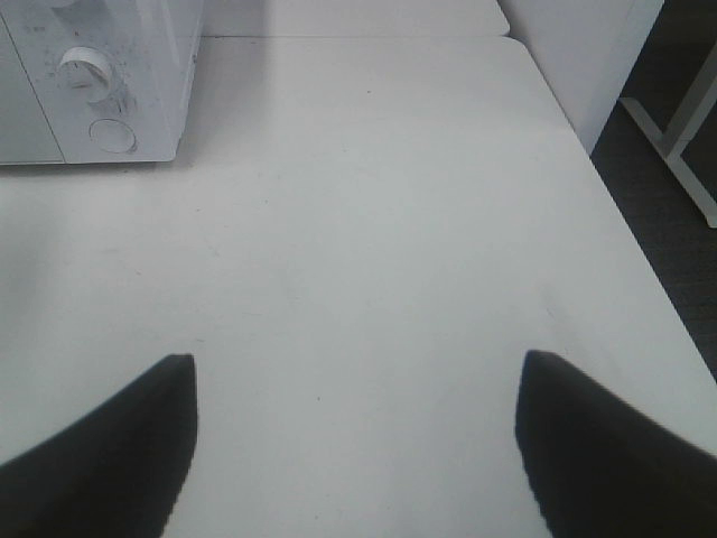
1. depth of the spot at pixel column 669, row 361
about 16.2 in
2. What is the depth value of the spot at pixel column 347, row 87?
about 24.5 in
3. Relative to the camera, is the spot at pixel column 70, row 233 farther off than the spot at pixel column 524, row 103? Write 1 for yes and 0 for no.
0
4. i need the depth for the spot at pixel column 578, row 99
about 23.1 in
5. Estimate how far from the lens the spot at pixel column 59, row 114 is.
about 17.9 in
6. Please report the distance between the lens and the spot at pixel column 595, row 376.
about 15.7 in
